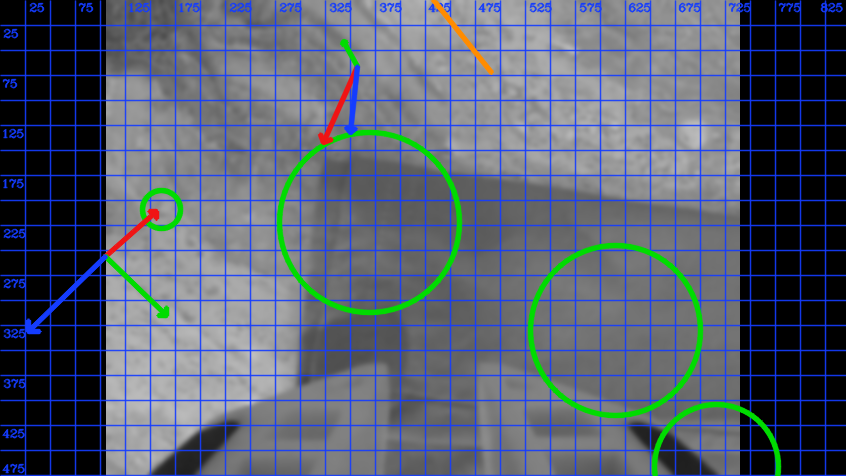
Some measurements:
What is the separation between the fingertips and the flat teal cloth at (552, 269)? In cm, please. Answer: Approximately 5.4 cm.
